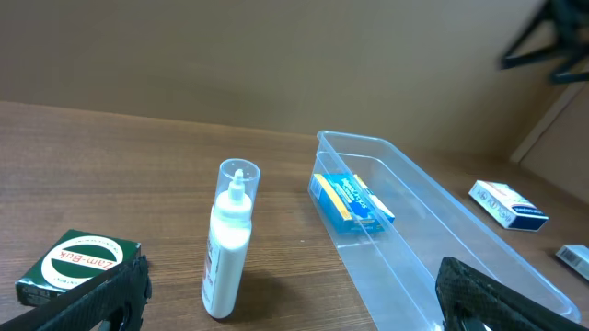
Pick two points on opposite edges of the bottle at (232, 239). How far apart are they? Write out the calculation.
True span: about 2.9 cm
Endpoints: (209, 236), (248, 241)
Apparent span = sqrt((248 - 209)^2 + (241 - 236)^2) = 39 px
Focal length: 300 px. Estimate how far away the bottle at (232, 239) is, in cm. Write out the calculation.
Distance from the camera = focal length * true span / apparent span = 300 * 2.9 / 39 = 22.3 cm
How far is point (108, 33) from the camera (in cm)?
47.2
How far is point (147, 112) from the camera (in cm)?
55.6
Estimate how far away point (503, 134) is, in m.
0.887
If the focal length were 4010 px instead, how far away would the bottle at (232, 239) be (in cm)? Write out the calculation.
Distance from the camera = focal length * true span / apparent span = 4010 * 2.9 / 39 = 298.2 cm
